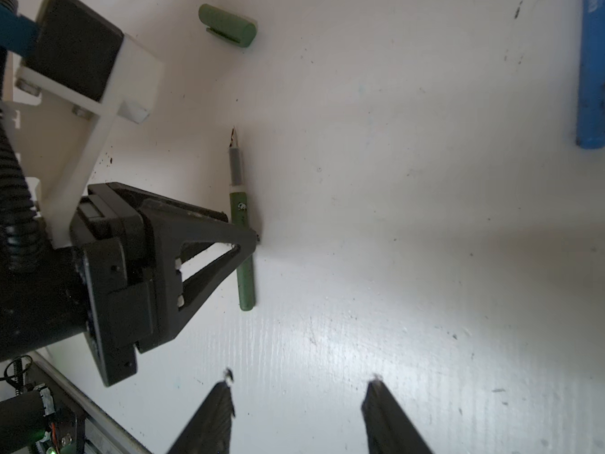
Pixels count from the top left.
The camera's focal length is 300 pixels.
range to the long blue pen at (598,57): 11.3cm.
range to the stubby green plastic cap at (228,25): 21.6cm.
range to the point at (370,152): 16.9cm.
range to the point at (1,302): 11.7cm.
range to the point at (435,42): 15.1cm.
range to the point at (236,70): 22.7cm.
depth to the point at (33,54): 10.7cm.
camera depth of the point at (245,65): 22.2cm.
